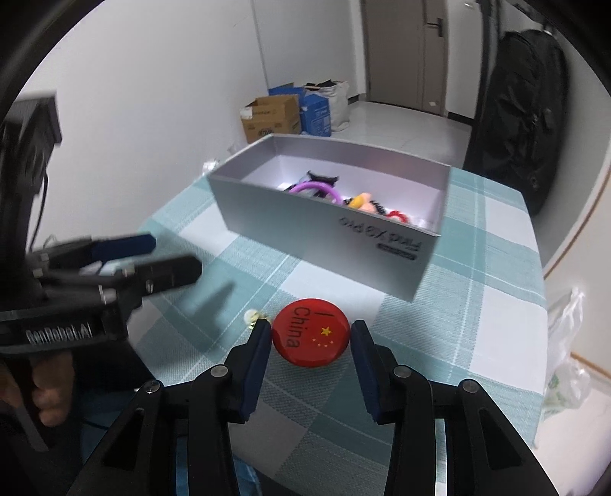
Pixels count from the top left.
### Which of the spot at pixel (178, 190) and the spot at pixel (194, 231) is at the front, depth-wise?
the spot at pixel (194, 231)

### At what distance from the camera does the spot at pixel (252, 72) appear?
approx. 939 millimeters

### Which is the more faraway one, the spot at pixel (353, 302) or the spot at pixel (163, 250)?
the spot at pixel (163, 250)

### For this image, determine the depth of the spot at pixel (296, 278).
approx. 176 millimeters

### What depth does the camera see the spot at pixel (146, 301) at?
approx. 172 millimeters

